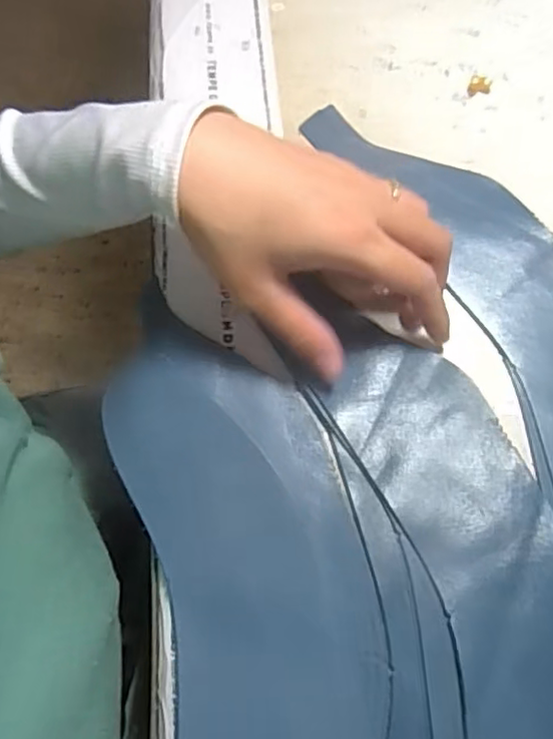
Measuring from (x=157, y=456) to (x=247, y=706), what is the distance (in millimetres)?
107

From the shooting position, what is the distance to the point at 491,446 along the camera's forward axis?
0.28 m

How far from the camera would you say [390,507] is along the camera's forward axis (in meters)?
0.28

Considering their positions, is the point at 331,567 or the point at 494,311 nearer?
the point at 331,567

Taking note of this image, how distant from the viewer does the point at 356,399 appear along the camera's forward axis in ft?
0.96

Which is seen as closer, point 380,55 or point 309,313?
point 309,313

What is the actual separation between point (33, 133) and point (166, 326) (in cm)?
10.5

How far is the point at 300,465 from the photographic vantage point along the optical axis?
11.30 inches

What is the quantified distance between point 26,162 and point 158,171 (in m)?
0.07

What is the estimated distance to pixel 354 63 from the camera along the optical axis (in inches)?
14.45

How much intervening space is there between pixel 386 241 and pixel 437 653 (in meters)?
0.17

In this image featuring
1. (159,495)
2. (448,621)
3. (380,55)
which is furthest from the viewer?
(380,55)

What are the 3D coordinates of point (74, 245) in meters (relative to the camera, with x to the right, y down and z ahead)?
(-0.402, -0.253, 1.293)

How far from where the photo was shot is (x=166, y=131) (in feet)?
0.78

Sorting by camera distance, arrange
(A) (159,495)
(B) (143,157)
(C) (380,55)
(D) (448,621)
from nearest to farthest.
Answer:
(B) (143,157)
(D) (448,621)
(A) (159,495)
(C) (380,55)

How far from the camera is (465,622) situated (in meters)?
0.26

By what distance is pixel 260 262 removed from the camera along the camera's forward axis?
25.0cm

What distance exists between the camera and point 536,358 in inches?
11.74

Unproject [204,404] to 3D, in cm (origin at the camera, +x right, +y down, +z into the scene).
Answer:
(-3.2, 1.5, 29.3)

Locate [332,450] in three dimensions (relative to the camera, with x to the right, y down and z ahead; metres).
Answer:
(0.026, 0.036, 0.290)

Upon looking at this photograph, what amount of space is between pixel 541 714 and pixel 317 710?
8.8cm

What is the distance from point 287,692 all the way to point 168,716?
47 mm

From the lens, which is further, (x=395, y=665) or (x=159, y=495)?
(x=159, y=495)
